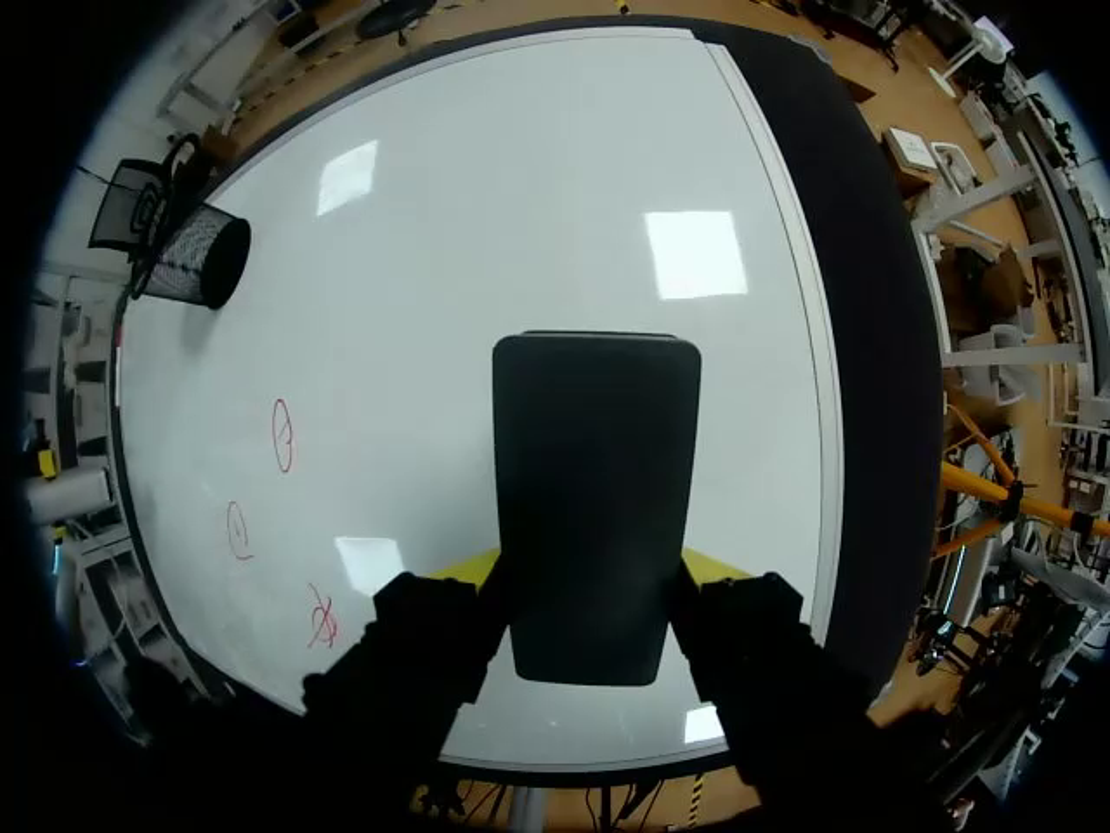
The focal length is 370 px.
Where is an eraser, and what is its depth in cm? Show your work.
Location: (594, 504)
Edge pixels: (498, 509), (687, 509)
Apparent size = 687 - 498 = 189 px
True size ≈ 5.0 cm
Distance from the camera = focal length · true size / apparent size = 370 · 5.0 / 189 = 9.8 cm
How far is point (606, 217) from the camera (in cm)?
17.1
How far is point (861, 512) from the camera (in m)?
0.177
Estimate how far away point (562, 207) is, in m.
0.171
